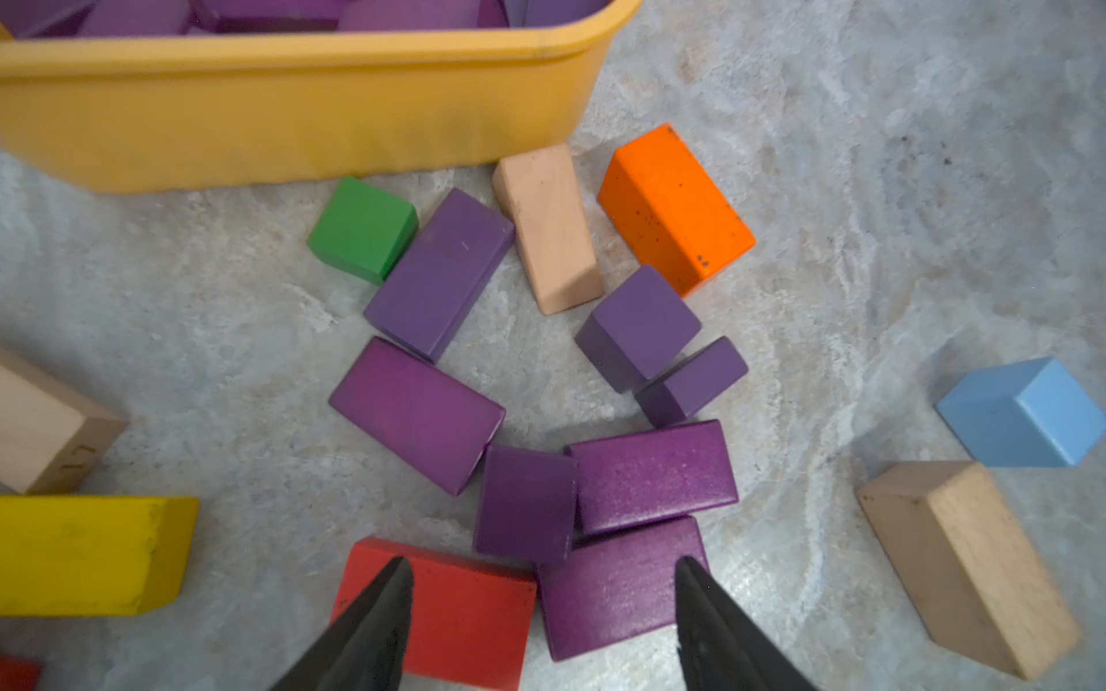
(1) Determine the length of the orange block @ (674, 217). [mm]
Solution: 59
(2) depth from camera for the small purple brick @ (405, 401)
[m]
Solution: 0.134
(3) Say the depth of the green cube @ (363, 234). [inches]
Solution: 5.7
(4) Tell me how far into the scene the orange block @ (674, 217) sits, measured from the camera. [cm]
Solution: 14.7
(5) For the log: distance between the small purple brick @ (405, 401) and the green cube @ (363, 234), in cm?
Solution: 6.2
